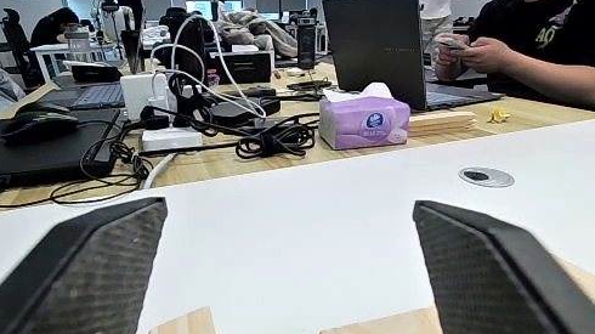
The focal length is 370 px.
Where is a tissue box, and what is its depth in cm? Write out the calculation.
Position in the image: (372, 122)
Endpoints: (364, 97), (364, 147)
Span in the image = 147 - 97 = 50 px
Actual span: about 7.8 cm
Distance = focal length * actual span / span in the image = 370 * 7.8 / 50 = 57.7 cm
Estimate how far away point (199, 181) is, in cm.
47.9
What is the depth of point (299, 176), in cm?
46.0
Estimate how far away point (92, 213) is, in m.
0.074
